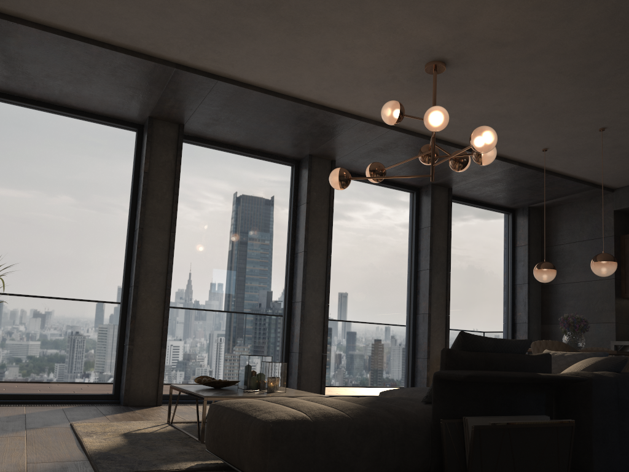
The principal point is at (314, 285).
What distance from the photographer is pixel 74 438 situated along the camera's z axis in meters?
3.52

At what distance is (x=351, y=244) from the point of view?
715 centimetres

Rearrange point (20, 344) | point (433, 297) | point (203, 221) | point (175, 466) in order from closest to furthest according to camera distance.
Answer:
point (175, 466) → point (20, 344) → point (203, 221) → point (433, 297)

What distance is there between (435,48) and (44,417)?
4291 millimetres

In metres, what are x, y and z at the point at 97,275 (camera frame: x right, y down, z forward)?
(-2.25, -0.11, 5.64)

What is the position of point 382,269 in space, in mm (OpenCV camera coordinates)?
(920, -220, 7353)

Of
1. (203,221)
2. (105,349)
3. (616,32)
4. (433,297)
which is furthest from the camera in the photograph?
(433,297)

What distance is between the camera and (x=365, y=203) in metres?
7.31

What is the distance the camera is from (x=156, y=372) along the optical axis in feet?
18.3

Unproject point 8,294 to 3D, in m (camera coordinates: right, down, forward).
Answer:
(-2.96, 0.09, 5.24)

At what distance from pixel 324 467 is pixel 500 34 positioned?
11.3 ft

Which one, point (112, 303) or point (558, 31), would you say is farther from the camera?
point (112, 303)

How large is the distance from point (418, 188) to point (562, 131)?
2.32m

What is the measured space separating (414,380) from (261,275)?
103 inches

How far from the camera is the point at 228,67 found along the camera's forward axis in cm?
475

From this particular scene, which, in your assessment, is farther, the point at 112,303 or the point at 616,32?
the point at 112,303

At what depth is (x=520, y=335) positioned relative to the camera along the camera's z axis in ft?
27.1

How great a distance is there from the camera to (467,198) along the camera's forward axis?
814 cm

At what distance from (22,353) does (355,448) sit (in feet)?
13.5

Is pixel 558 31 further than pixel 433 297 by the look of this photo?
No

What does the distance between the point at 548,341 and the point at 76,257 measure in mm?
4681

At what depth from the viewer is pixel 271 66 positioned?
4692mm

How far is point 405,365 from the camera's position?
7407mm
